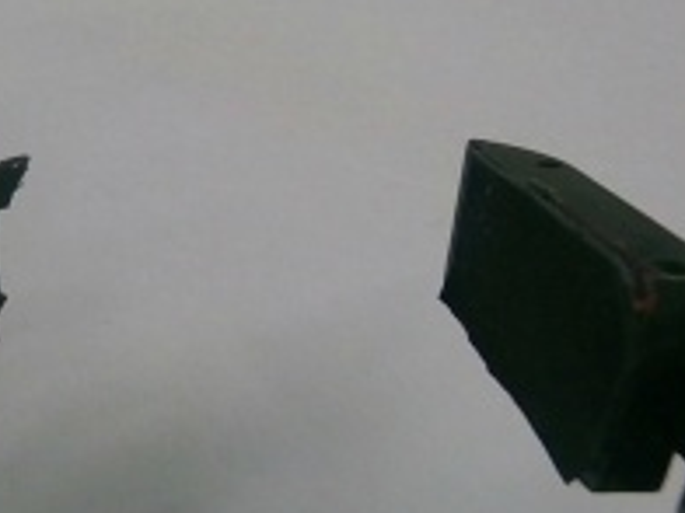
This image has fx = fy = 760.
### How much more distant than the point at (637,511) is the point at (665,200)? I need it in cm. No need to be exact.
7

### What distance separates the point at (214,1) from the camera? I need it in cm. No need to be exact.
24

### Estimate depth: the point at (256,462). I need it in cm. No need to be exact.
14

